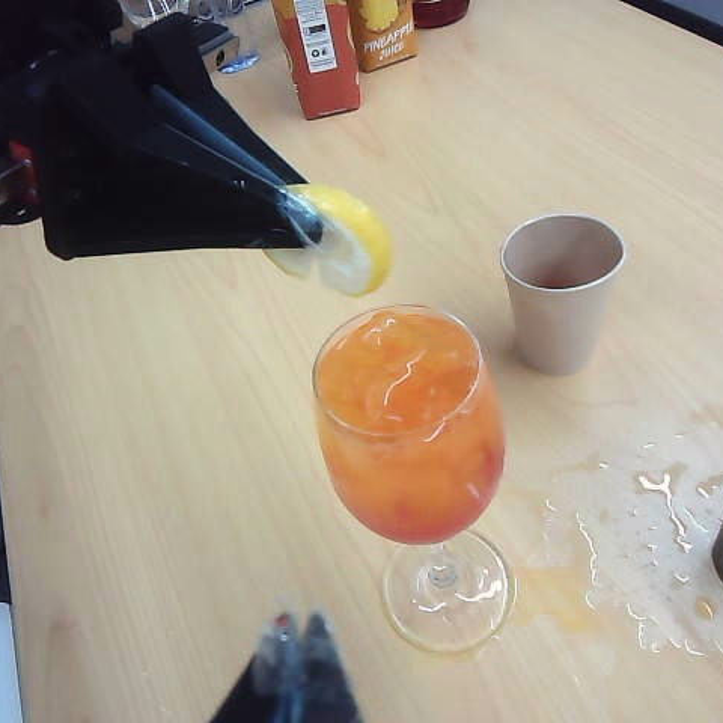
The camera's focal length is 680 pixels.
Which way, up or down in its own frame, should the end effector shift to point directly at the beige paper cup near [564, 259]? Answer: down
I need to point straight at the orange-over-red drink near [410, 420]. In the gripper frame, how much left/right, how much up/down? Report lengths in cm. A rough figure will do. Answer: 2 right, 6 down
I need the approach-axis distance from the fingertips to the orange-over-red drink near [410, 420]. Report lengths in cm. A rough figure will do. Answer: 13
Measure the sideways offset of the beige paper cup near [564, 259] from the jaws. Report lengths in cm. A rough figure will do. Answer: 14 right
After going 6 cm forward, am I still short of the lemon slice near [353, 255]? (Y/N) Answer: Y
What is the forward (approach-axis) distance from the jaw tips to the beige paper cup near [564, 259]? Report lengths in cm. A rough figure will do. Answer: 38
